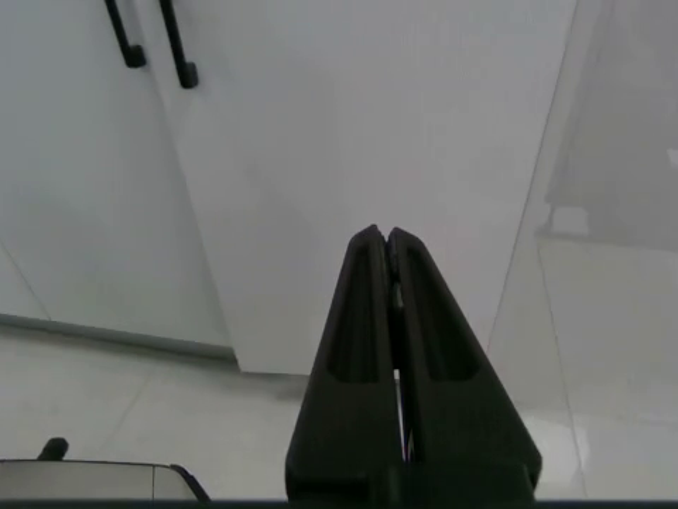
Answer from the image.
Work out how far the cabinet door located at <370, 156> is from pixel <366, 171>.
Straight line: 2.0 centimetres.
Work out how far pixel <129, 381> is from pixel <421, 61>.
Straight line: 77.0 centimetres.
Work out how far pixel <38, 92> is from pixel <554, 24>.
Straight line: 56.8 centimetres.
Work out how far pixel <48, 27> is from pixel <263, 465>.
Straight line: 65.8 centimetres.
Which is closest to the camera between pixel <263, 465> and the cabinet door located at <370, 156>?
It looks like the cabinet door located at <370, 156> is nearer.
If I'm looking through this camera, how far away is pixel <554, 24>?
38.0 centimetres or so.
